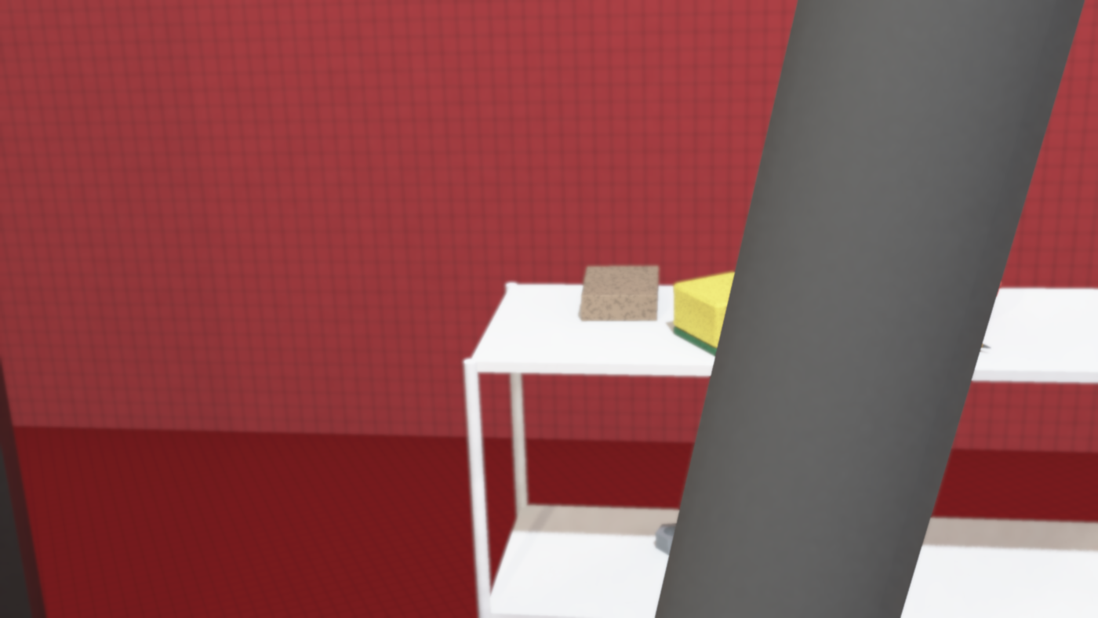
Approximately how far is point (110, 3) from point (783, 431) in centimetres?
298.2

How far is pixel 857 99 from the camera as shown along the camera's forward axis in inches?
8.38

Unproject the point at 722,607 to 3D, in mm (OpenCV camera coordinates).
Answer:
(31, 53, 243)

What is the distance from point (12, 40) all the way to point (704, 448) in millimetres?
3088

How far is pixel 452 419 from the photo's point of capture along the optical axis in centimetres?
316.6

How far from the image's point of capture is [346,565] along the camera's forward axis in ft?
8.582

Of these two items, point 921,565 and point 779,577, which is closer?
point 779,577

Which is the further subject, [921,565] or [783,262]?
[921,565]

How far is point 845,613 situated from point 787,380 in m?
0.044

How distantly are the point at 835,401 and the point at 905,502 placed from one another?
0.078 ft

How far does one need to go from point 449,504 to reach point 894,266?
2.675m

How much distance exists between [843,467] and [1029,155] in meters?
0.059

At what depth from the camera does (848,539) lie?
0.761 feet

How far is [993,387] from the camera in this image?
2.961m

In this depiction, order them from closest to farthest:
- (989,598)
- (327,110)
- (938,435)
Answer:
(938,435) → (989,598) → (327,110)

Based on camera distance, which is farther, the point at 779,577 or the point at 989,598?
the point at 989,598

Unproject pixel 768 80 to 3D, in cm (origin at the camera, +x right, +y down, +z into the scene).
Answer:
(45.5, -47.5, 281.4)

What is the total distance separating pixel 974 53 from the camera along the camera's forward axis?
20.6 centimetres

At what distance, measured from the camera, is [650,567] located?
1.023m

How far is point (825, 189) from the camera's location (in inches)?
8.60

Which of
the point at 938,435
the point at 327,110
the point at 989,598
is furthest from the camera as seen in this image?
the point at 327,110

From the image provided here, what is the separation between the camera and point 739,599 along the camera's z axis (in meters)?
0.240

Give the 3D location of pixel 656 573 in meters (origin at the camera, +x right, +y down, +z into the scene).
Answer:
(0.080, 0.198, 1.014)
